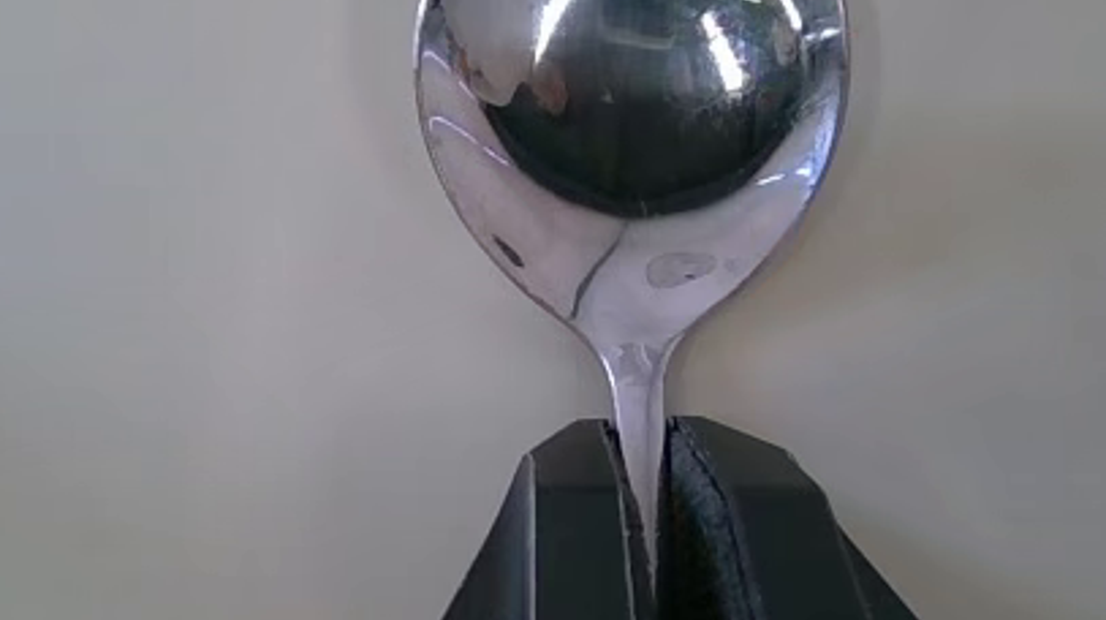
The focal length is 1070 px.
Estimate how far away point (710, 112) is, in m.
0.103
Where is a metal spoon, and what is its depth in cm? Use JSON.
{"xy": [631, 58], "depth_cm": 10.4}
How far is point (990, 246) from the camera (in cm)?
10.5
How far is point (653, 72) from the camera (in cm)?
10.4
